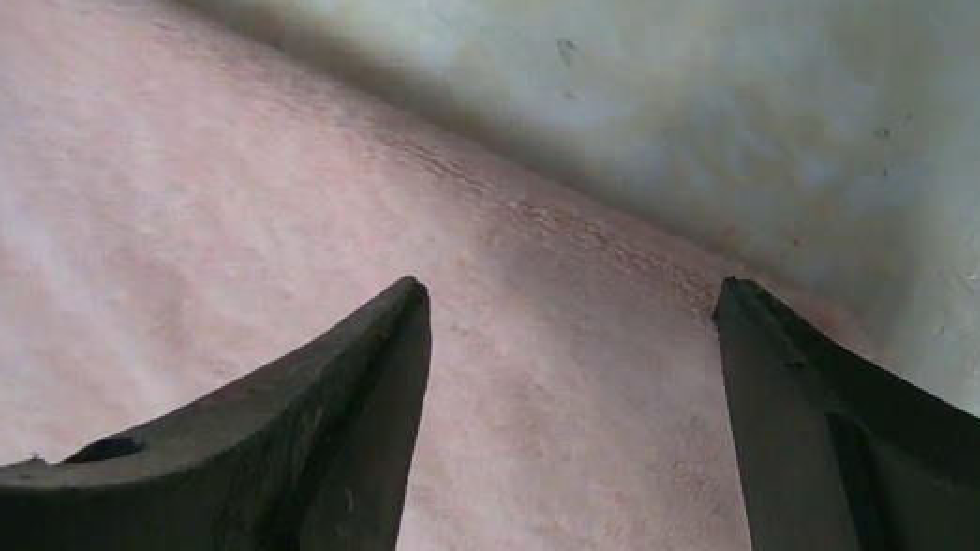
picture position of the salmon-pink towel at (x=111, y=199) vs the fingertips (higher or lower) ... higher
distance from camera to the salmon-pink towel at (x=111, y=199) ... 0.201 m
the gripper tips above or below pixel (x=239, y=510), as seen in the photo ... above
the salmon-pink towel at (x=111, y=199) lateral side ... left
